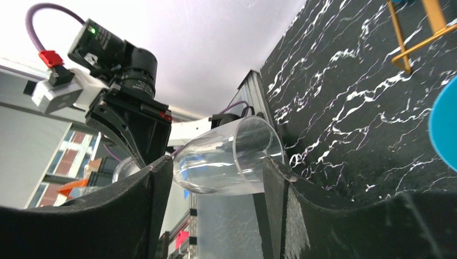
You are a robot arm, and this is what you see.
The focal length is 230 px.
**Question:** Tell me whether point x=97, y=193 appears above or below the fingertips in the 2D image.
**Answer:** below

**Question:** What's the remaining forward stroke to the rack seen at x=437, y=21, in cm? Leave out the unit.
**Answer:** 18.6

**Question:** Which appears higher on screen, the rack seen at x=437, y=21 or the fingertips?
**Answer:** the rack seen at x=437, y=21

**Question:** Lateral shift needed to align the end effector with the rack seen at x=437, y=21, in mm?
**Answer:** 253 to the right

